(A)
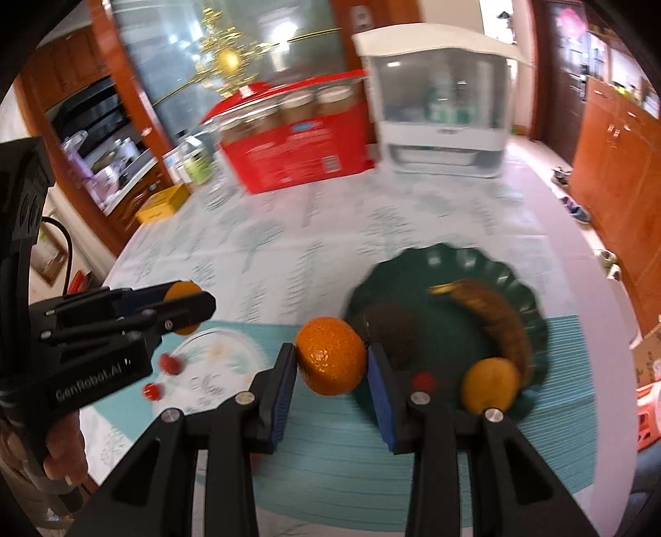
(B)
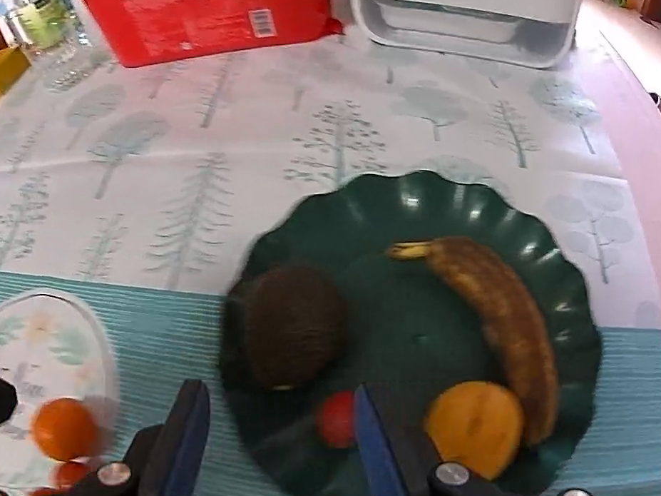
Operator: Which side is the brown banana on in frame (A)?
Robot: right
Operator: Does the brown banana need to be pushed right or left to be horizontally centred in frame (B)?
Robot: left
